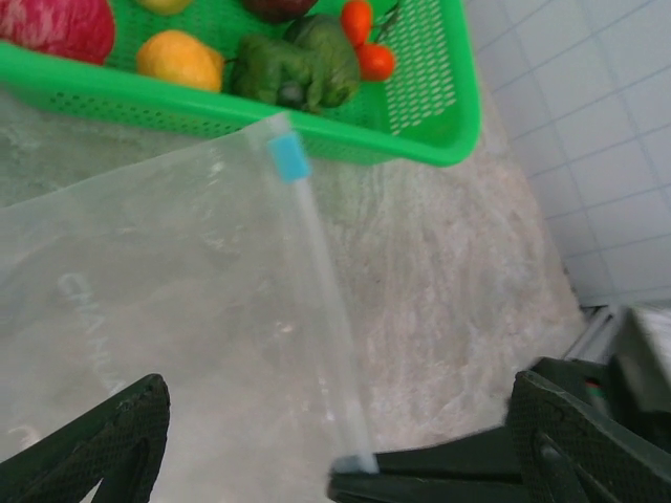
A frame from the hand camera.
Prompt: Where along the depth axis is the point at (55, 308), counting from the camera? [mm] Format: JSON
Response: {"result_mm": 239}

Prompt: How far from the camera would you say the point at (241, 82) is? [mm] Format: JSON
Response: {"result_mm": 285}

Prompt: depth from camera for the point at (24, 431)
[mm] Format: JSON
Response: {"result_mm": 220}

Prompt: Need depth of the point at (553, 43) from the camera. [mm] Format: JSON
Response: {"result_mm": 552}

